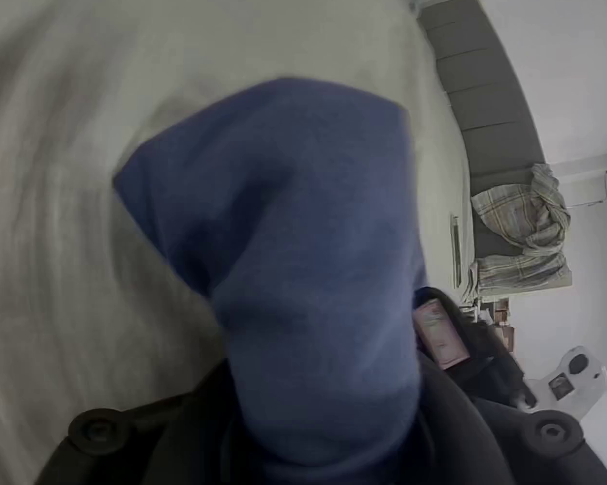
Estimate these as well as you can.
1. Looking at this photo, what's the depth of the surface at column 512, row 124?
Looks like 63.3 cm.
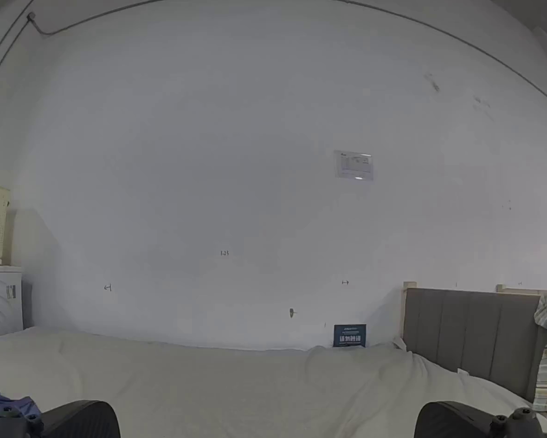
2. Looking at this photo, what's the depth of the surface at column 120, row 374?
Looks like 63.8 cm.
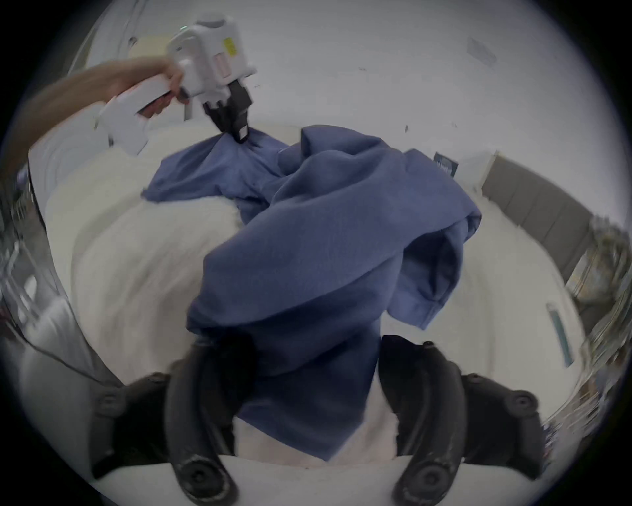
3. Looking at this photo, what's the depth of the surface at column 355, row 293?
Looks like 8.6 cm.
